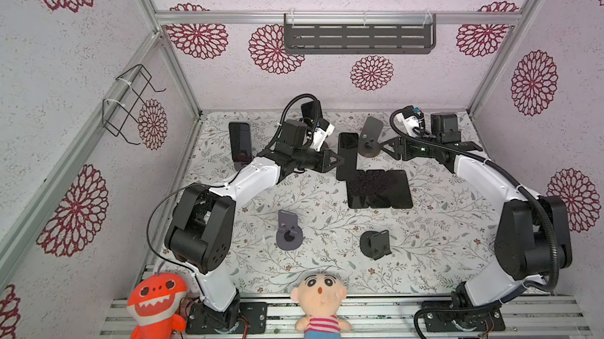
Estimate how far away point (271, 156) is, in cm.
67.5
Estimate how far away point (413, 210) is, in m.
0.96
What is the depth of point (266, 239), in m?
0.89
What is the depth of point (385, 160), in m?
1.08
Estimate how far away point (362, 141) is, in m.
1.08
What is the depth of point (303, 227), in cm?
91.7
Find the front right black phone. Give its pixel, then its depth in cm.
(400, 195), 98.1 cm
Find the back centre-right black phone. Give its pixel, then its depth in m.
(400, 195), 0.982 m
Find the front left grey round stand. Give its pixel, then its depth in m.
(290, 235), 0.847 m
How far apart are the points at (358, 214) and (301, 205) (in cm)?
19.0
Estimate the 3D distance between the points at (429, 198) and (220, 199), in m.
0.73
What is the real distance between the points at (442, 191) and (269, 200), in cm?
59.3
